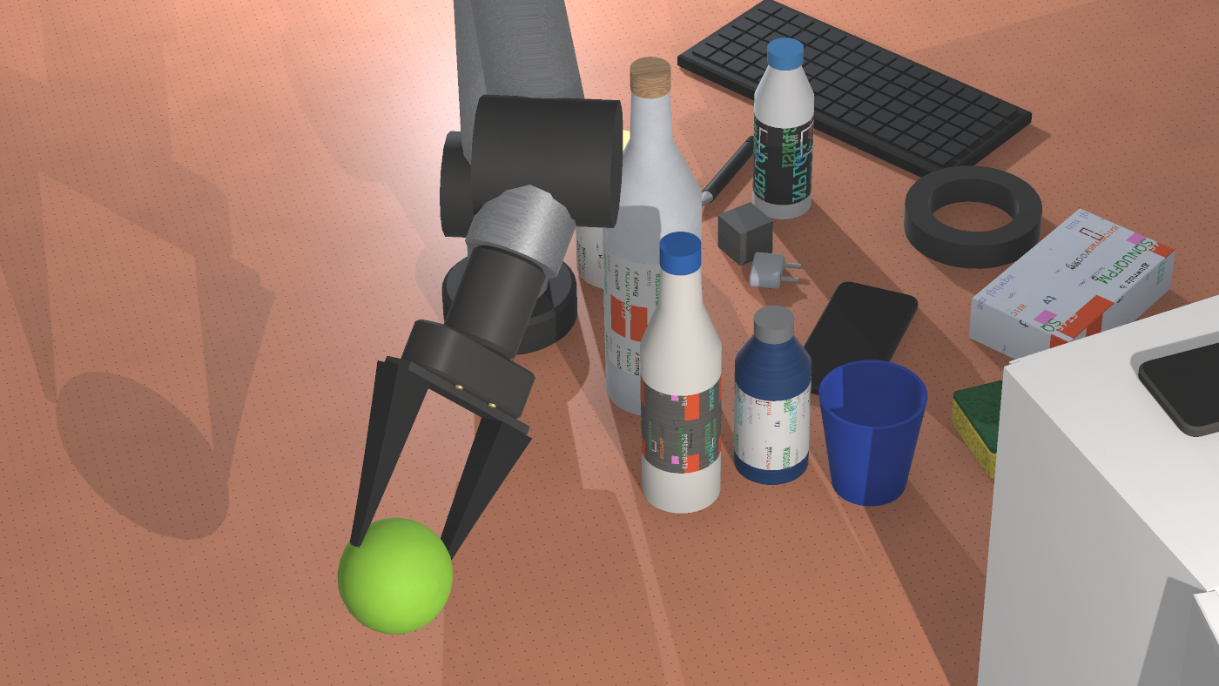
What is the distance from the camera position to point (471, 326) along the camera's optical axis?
1.909 metres

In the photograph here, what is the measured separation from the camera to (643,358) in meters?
2.178

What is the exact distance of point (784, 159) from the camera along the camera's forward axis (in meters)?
2.501

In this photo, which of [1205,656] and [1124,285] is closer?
[1205,656]

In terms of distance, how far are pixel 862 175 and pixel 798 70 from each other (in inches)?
6.24

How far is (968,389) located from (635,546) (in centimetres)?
29.6

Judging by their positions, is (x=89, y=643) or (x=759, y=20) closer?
(x=89, y=643)

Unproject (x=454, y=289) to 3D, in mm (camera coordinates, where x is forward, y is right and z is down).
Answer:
(2414, -126, -43)

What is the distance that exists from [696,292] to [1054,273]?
0.397m

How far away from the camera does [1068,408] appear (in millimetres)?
1828

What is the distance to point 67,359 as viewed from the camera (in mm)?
2408

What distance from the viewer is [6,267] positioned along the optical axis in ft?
8.222

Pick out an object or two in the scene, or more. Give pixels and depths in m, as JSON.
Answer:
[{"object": "keyboard", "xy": [863, 90], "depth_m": 2.661}, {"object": "box", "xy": [1071, 287], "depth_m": 2.390}]

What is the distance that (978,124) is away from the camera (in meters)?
2.617

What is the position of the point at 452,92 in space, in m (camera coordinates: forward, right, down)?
(2.701, -0.142, -0.227)

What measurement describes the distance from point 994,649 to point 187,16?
1166mm

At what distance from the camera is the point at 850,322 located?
2414 mm
